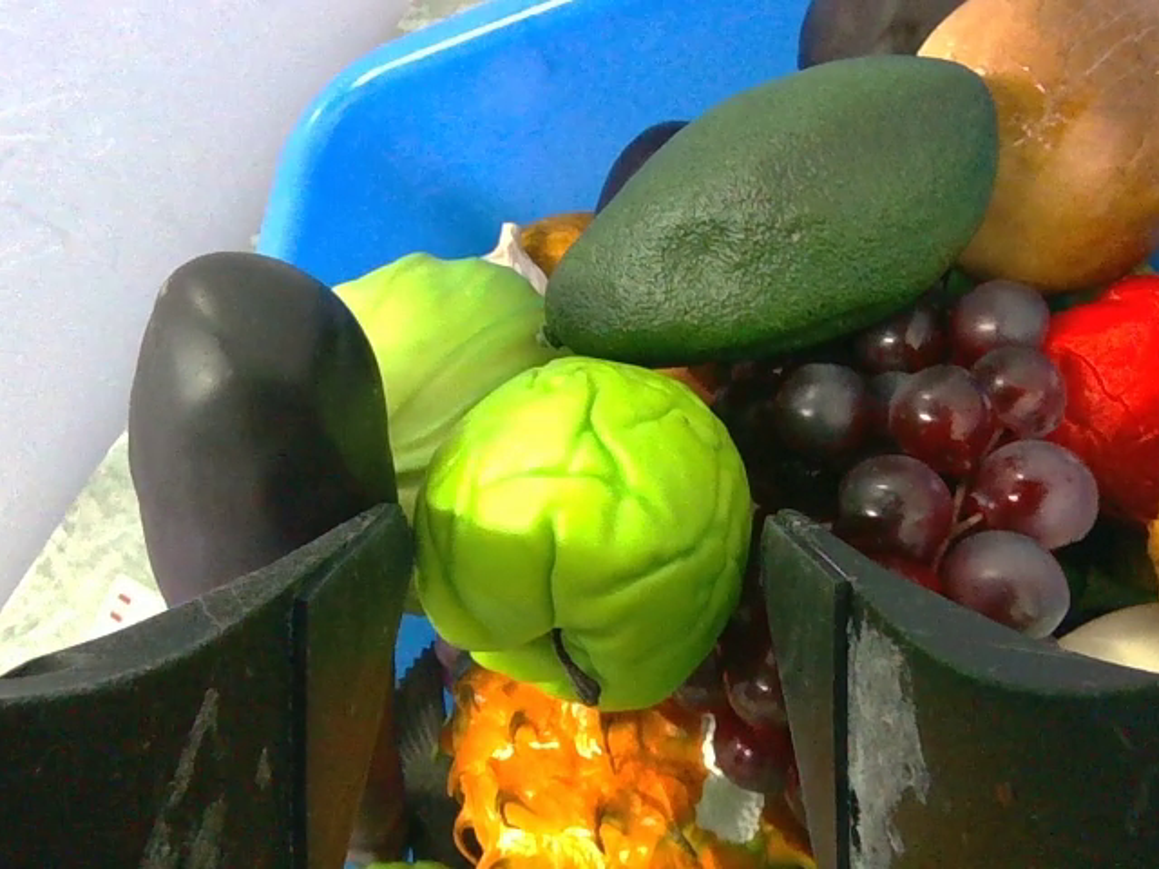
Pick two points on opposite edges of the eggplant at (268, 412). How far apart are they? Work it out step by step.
Physical span ≈ 4.4 cm
Edge pixels: (130, 443), (383, 388)
Span in pixels = √((383 − 130)² + (443 − 388)²) = 259 px
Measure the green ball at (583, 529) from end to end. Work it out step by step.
Physical span ≈ 6.4 cm
Edge pixels: (537, 685), (633, 366)
Span in pixels = √((633 − 537)² + (685 − 366)²) = 333 px
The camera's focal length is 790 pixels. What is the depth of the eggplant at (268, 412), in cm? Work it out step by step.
Depth = focal length × physical span ÷ span in pixels = 790 × 4.4 ÷ 259 = 13.4 cm
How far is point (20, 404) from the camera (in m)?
0.451
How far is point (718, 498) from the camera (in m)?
0.143
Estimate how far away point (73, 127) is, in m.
0.423
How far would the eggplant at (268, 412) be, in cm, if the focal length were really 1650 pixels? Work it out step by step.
Depth = focal length × physical span ÷ span in pixels = 1650 × 4.4 ÷ 259 = 28.0 cm
